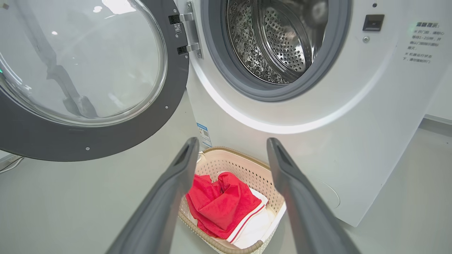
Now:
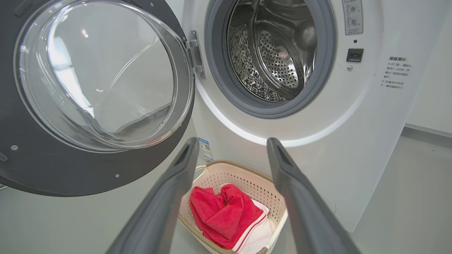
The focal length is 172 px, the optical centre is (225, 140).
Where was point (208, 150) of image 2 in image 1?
[207, 136]
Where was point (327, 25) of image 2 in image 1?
out of view
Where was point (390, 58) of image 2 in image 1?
[418, 23]
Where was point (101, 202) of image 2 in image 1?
[98, 187]
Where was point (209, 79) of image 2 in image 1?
[206, 59]
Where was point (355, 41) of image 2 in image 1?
[374, 5]
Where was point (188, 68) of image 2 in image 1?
[183, 44]
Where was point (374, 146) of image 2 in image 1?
[389, 133]
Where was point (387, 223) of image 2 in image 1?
[394, 219]
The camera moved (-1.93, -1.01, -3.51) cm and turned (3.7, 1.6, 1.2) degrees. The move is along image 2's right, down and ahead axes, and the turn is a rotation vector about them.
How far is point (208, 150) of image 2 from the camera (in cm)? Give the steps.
Match in image 1: (207, 136)
Lens distortion: small
With the camera's turn undone = (207, 136) rotated by (-3.7, -1.6, -1.2) degrees = (202, 148)
Disparity in x = 202 - 208 = -6 px, too small to triangulate
Depth by eye ≈ 70.7 cm
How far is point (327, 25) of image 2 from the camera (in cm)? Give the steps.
Match in image 1: out of view, so can't triangulate
Depth by eye ≈ 27.4 cm
